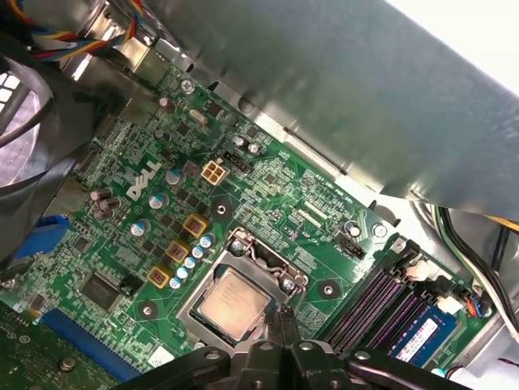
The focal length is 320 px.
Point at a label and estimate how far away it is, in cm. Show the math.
Pixel: (134, 192)
Opposite edges: (130, 198), (154, 164)
Span in pixels = √((154 - 130)² + (198 - 164)²) = 42 px
Physical span ≈ 2.4 cm
Distance from the camera = focal length · physical span / span in pixels = 320 · 2.4 / 42 = 18.3 cm
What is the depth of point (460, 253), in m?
0.171
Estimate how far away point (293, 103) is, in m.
0.117
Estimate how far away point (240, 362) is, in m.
0.104
